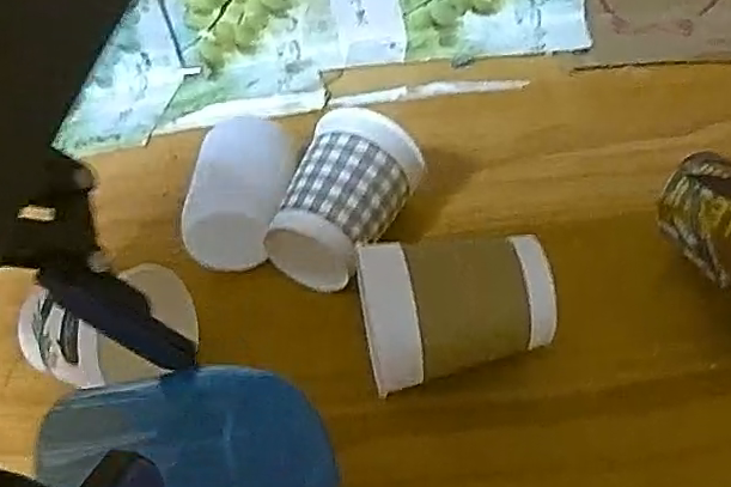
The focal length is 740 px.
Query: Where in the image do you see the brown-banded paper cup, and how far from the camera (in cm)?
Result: x=460, y=311, 31.2 centimetres
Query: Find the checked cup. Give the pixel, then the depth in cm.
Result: x=346, y=192, 38.1 centimetres
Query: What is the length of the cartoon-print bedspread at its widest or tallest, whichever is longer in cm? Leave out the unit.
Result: cartoon-print bedspread not visible
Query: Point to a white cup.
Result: x=232, y=192
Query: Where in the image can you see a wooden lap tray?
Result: not found
